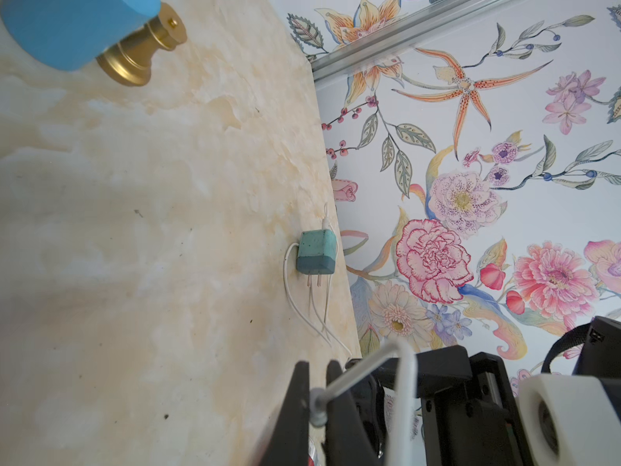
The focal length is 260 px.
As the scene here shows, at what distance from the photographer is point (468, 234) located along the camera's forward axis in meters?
0.482

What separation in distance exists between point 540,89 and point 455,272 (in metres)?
0.331

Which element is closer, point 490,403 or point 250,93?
point 490,403

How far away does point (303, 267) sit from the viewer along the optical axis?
0.309 m

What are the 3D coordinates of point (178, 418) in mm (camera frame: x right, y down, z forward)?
(-74, 97, 152)

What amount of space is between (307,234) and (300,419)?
256mm

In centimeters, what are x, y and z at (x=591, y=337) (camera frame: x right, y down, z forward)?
(19.1, 6.7, 17.4)

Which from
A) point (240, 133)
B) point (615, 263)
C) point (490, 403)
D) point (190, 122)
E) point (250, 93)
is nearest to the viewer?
point (490, 403)

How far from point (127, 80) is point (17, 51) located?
0.043 meters

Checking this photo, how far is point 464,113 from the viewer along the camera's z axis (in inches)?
18.99

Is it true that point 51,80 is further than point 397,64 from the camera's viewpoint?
No

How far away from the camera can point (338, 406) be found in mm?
73

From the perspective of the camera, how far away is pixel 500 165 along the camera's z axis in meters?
0.461

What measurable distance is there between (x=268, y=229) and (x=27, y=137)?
0.180 meters

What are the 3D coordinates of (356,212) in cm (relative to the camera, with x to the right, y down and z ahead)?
(9.9, -4.2, 56.5)

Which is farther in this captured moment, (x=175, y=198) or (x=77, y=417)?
(x=175, y=198)

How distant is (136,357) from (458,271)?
1.673 ft

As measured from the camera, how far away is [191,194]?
188 mm

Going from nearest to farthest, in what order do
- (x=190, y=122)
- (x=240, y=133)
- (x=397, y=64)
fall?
(x=190, y=122) < (x=240, y=133) < (x=397, y=64)

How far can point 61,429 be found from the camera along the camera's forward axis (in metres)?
0.109

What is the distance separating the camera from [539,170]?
43.9 cm

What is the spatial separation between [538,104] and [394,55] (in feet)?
0.898

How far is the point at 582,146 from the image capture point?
0.416 m
